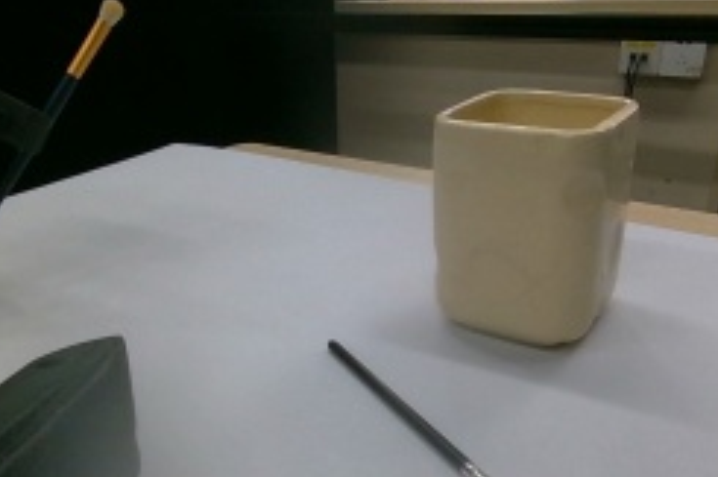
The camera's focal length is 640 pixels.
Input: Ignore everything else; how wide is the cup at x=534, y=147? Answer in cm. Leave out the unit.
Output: 9.0
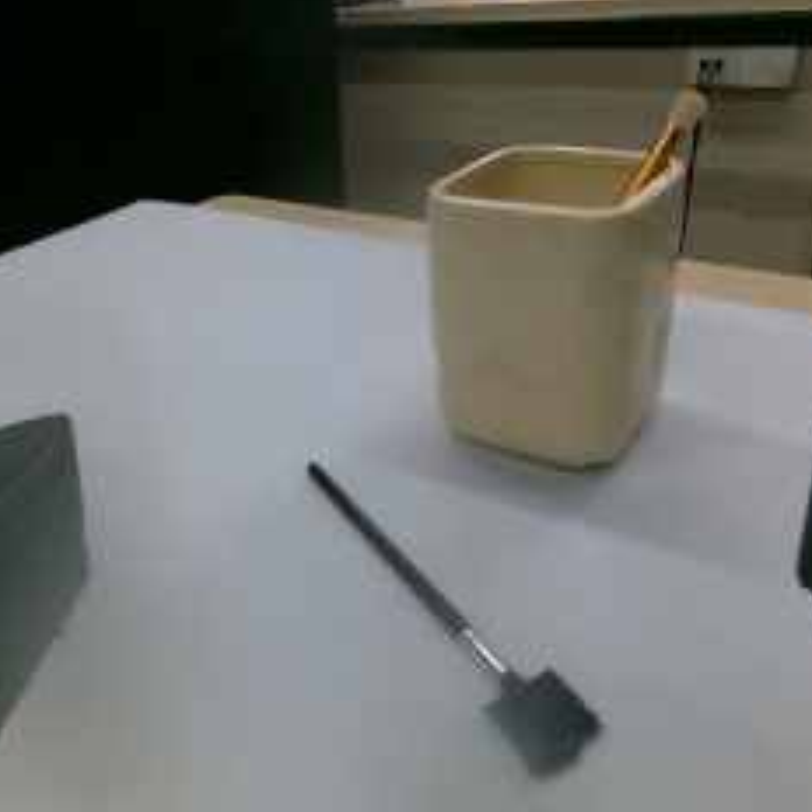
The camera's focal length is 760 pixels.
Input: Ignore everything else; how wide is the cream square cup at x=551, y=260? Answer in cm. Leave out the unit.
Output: 9.3
